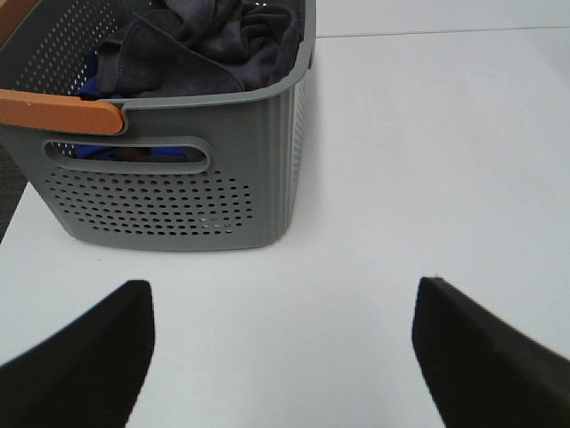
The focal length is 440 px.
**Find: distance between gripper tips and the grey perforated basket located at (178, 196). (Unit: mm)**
about 256 mm

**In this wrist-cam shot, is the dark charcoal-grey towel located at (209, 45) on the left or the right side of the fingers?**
left

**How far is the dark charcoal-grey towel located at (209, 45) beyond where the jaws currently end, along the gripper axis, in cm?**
about 43.1 cm

